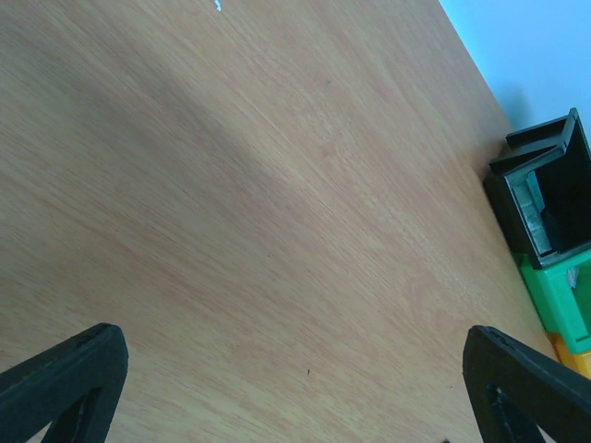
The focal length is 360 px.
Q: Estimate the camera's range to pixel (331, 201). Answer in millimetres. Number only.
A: 240
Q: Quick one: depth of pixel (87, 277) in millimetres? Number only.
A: 140
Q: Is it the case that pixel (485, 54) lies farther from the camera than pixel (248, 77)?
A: Yes
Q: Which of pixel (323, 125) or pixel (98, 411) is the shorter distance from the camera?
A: pixel (98, 411)
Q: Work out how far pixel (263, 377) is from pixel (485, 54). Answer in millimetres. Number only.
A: 509
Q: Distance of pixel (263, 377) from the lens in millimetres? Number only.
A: 182
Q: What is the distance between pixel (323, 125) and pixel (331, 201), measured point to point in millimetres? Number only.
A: 55
